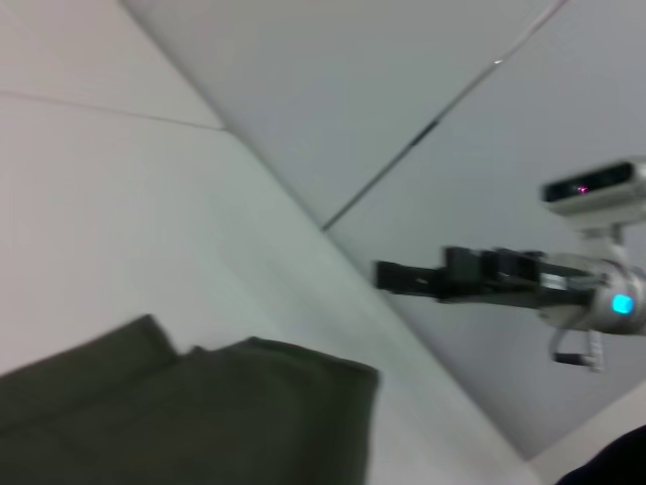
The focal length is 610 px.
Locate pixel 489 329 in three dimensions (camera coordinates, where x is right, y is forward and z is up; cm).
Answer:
(20.8, 74.2, -10.1)

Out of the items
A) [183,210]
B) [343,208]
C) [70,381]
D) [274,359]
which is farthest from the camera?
[343,208]

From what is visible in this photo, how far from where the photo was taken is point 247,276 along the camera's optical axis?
1.749ft

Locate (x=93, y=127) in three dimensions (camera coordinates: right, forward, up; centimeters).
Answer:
(-18.6, 52.0, 9.9)

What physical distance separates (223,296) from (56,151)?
161 millimetres

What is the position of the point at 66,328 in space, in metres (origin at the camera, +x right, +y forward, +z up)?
(-0.133, 0.331, -0.044)

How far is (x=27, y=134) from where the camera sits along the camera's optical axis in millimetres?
437

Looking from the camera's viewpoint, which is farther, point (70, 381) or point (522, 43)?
point (522, 43)

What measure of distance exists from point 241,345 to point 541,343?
1.411ft

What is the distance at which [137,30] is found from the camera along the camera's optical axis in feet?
2.631

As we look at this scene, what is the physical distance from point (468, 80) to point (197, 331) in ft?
1.517

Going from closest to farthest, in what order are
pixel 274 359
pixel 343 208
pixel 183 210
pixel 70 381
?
pixel 70 381
pixel 274 359
pixel 183 210
pixel 343 208

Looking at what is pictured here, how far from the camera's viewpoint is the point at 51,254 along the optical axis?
14.40 inches

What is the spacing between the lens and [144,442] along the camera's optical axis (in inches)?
12.35

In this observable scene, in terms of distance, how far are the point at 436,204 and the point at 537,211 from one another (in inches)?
4.48

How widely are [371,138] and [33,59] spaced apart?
386 millimetres

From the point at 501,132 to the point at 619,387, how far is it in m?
0.321

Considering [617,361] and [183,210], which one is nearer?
[183,210]

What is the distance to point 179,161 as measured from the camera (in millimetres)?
603

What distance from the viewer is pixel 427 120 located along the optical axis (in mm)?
733

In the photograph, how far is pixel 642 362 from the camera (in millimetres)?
696

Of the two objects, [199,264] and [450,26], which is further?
[450,26]

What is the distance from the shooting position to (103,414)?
0.308m
